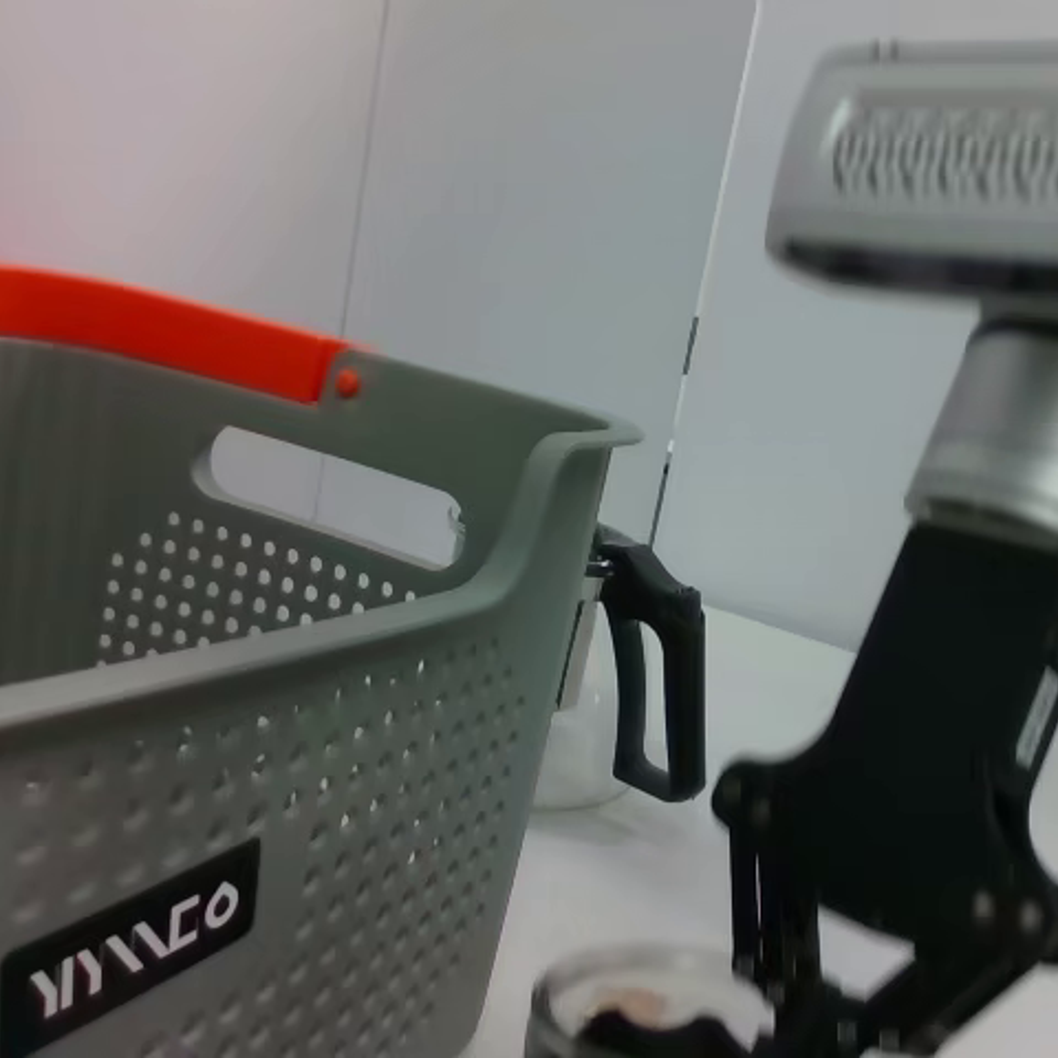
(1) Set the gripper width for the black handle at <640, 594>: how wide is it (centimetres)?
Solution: Best guess: 4 centimetres.
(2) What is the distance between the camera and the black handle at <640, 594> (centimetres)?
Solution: Depth: 56 centimetres.
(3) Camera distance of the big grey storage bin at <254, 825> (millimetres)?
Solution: Maybe 265 millimetres.
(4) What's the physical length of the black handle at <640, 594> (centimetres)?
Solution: It's 11 centimetres long.
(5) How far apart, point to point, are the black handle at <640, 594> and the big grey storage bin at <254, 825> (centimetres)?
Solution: roughly 30 centimetres
